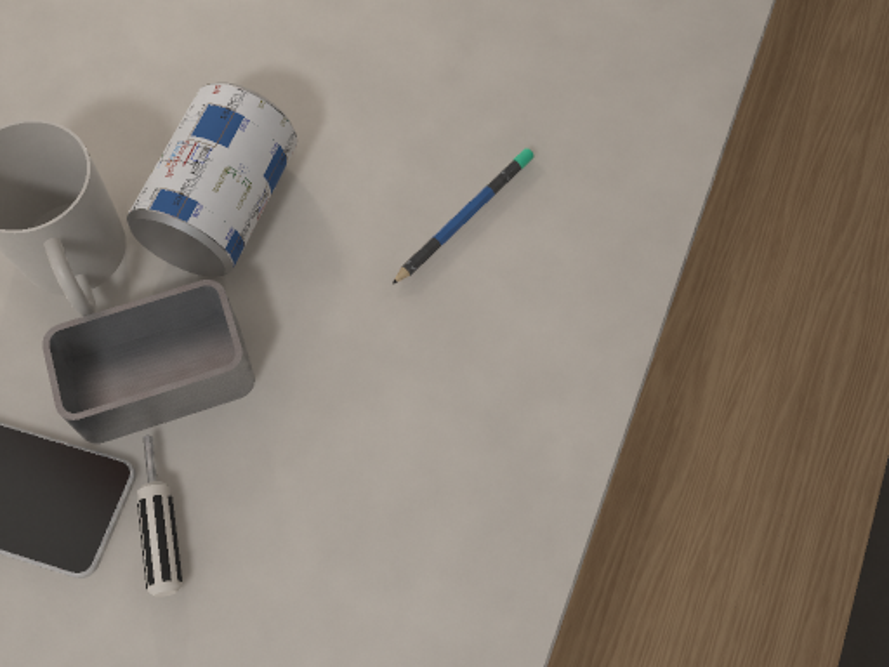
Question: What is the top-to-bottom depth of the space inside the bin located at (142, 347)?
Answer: 4.2 cm

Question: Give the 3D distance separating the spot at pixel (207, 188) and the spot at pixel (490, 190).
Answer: 19.3 cm

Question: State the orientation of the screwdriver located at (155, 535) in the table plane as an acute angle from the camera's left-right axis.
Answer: 78°

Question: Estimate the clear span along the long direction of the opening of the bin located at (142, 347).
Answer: 10.6 cm

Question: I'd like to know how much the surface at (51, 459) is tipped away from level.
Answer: 0°

